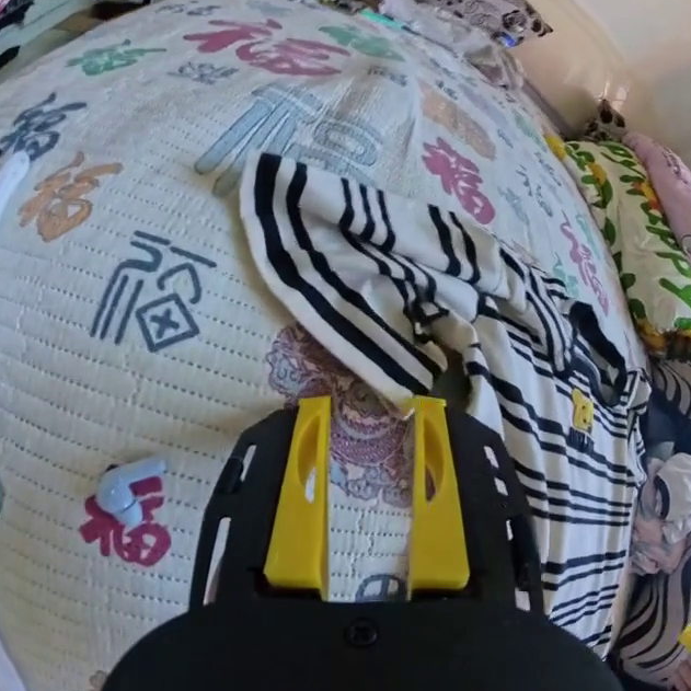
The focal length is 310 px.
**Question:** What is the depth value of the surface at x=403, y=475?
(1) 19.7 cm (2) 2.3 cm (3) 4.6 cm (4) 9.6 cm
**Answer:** (1)

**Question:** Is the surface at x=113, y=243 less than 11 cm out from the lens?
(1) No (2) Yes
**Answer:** (1)

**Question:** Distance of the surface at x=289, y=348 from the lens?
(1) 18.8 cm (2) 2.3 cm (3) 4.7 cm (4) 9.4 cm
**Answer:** (1)

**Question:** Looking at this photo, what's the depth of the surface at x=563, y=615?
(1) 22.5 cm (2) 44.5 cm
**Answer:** (1)

